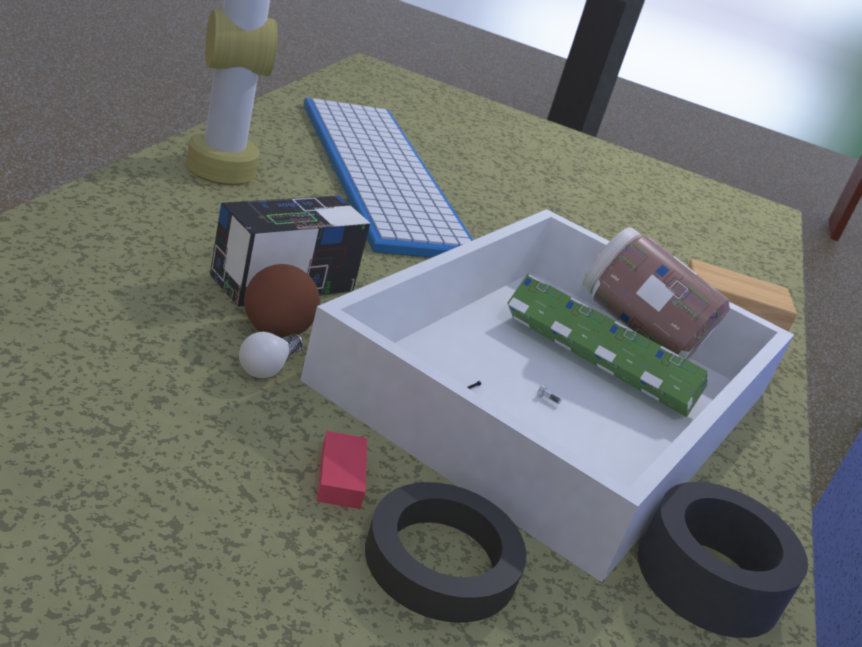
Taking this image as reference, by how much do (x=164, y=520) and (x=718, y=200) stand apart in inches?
44.40

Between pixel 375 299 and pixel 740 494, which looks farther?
pixel 375 299

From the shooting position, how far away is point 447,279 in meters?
0.942

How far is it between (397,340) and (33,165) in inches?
80.61

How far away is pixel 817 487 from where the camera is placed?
88.84 inches

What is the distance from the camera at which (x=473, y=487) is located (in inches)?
29.72

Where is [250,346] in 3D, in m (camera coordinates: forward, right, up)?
(0.797, -0.148, -0.019)

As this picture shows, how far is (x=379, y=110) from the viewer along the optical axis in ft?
4.684

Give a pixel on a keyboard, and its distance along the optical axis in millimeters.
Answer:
[386,180], 1207 millimeters

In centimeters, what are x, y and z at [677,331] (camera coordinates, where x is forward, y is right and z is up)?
(92.6, 23.4, -0.7)

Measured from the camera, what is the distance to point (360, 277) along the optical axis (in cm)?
101.4

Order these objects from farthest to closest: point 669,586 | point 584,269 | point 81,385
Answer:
1. point 584,269
2. point 81,385
3. point 669,586

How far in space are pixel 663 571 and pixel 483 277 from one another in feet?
1.308

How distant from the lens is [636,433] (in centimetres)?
88.9

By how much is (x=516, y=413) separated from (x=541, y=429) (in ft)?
0.091

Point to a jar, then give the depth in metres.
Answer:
(654, 293), 0.933 metres

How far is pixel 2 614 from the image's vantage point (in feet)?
1.837

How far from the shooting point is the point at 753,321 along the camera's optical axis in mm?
991

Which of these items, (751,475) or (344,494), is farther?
(751,475)
